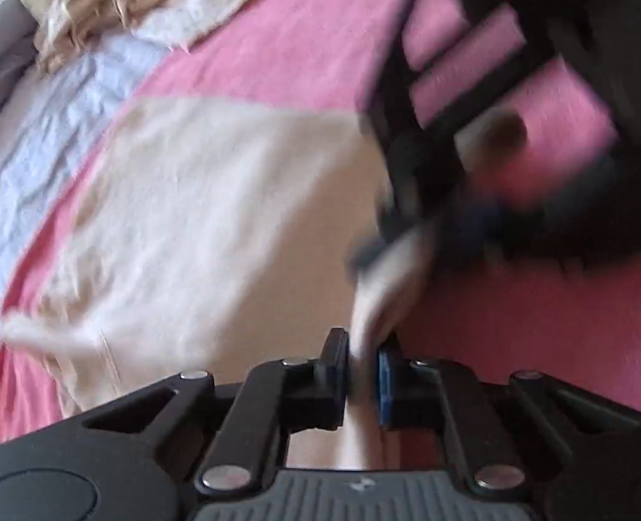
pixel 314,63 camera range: 28.3cm
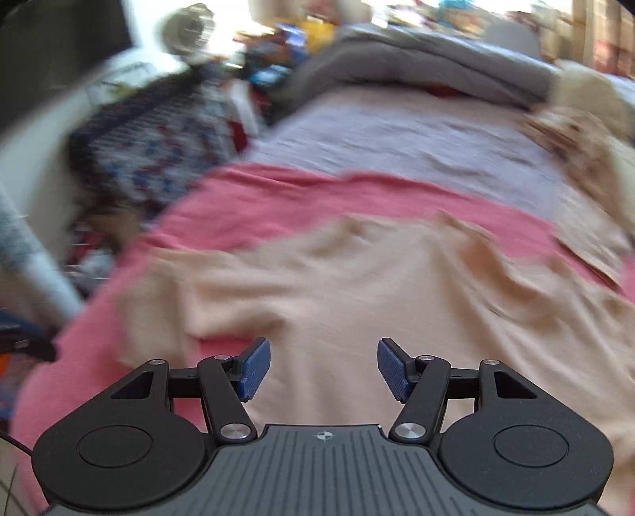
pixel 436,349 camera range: 19.3cm
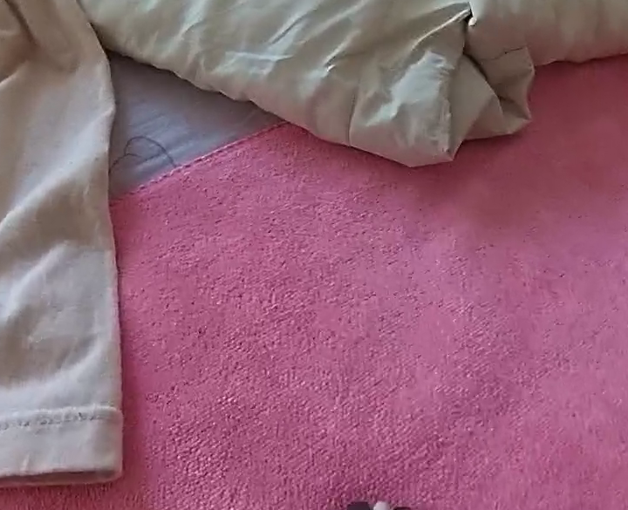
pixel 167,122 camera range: 21.1cm
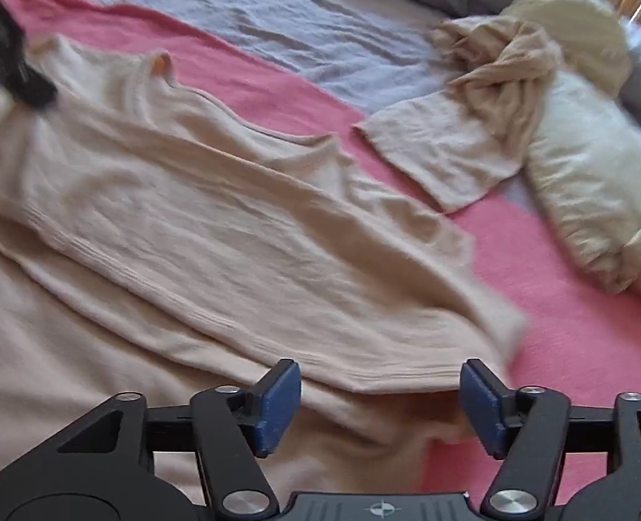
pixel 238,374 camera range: 18.5cm
